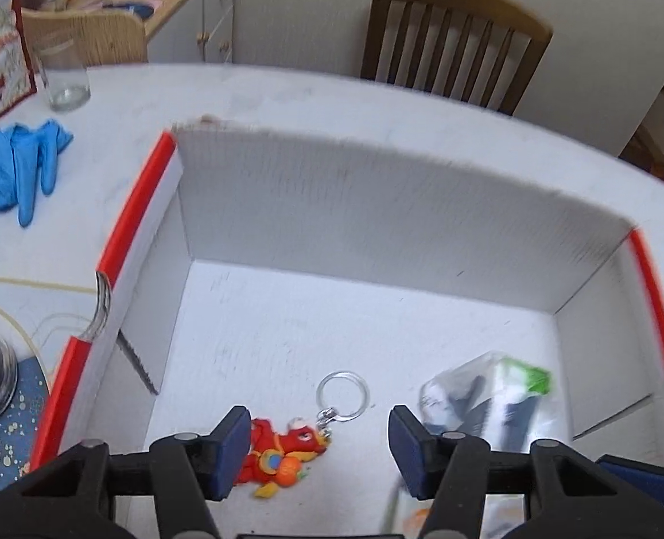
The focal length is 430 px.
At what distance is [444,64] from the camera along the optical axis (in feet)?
3.325

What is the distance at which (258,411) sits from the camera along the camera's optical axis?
0.230 metres

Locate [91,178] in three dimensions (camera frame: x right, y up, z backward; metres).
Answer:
(-0.203, 0.083, -0.321)

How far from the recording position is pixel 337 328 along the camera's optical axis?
26.8 cm

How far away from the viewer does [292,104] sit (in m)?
0.413

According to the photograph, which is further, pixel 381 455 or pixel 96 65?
pixel 96 65

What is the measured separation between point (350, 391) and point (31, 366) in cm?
20.4

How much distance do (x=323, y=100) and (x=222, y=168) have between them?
240 mm

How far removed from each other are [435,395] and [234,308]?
0.136 m

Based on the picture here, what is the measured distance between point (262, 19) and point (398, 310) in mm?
979

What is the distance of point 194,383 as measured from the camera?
0.766 ft

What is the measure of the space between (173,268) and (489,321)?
21.3cm

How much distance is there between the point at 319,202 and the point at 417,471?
170mm

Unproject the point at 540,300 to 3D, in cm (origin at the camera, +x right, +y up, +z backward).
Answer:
(15.2, -2.0, -28.8)

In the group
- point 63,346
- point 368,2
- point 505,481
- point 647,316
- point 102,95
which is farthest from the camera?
point 368,2

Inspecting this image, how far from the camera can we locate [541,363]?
0.276m

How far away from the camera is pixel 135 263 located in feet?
0.554

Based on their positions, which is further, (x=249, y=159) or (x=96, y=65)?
(x=96, y=65)

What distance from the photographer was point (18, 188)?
0.276 m

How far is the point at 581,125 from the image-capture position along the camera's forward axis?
1.150 m

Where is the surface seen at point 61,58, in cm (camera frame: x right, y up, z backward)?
(-26.6, 22.1, -33.0)

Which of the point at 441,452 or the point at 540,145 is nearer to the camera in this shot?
the point at 441,452

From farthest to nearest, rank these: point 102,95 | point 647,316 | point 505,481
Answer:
point 102,95, point 647,316, point 505,481
